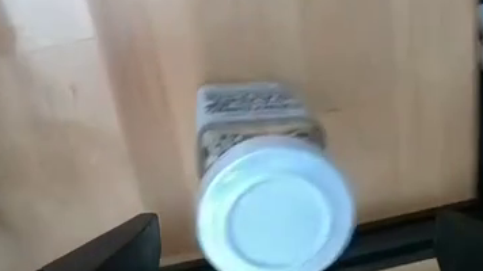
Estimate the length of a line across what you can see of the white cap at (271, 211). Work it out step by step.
Actual size ≈ 4.3 cm
Endpoints: (198, 211), (354, 211)
Apparent size = 354 − 198 = 156 px
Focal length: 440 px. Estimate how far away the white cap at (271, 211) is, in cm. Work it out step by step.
Distance from the camera = focal length × actual size ÷ apparent size = 440 × 4.3 ÷ 156 = 12.1 cm
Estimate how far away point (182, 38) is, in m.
0.20
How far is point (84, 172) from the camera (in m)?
0.22
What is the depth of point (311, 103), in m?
0.22
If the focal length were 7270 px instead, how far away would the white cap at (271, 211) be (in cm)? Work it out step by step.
Distance from the camera = focal length × actual size ÷ apparent size = 7270 × 4.3 ÷ 156 = 200.4 cm
